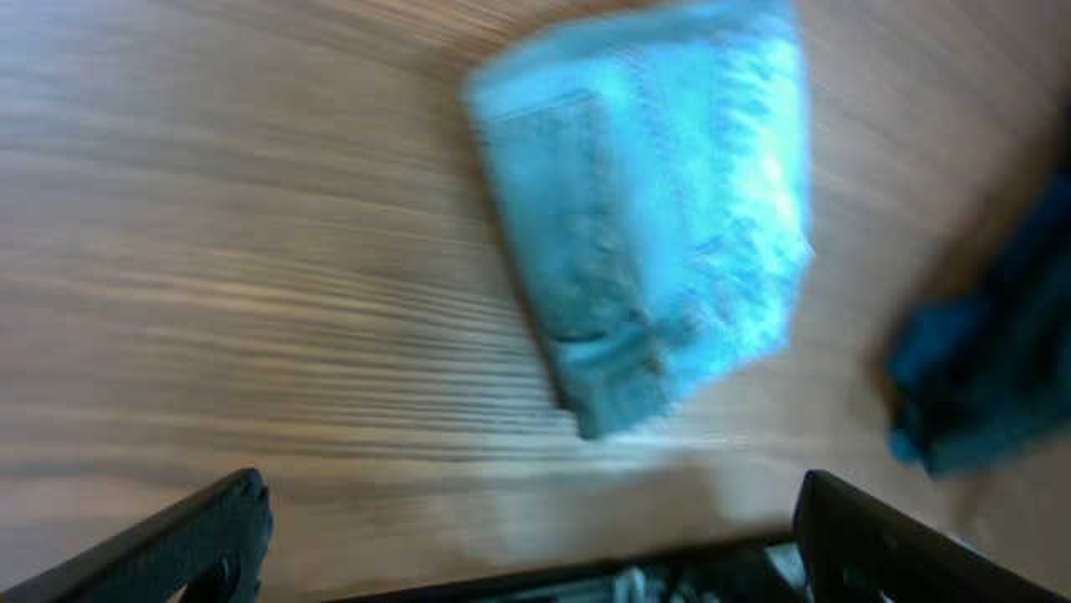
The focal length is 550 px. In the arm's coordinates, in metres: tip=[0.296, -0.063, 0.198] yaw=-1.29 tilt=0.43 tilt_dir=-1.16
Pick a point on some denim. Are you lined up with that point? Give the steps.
Denim: at (638, 111)
Going straight down, the gripper lands at: (358, 216)
Error right in the image ≈ 0.129 m
Error up in the image ≈ 0.050 m
Image right, in the arm's axes = (cos(yaw), sin(yaw)) = (cos(-1.29), sin(-1.29)) = (0.277, -0.961)
Image up, in the arm's axes = (-sin(yaw), cos(yaw)) = (0.961, 0.277)
Move = error right · image right + error up · image up = 0.129 · (0.277, -0.961) + 0.050 · (0.961, 0.277) = (0.084, -0.110) m
Target = tip + move = (0.296, -0.063) + (0.084, -0.110) = (0.380, -0.173) m
Length of the move = √(0.084² + (-0.110)²) = 0.138 m
Lined up (within 0.02 m)? 0.138 ≥ 0.02, so no
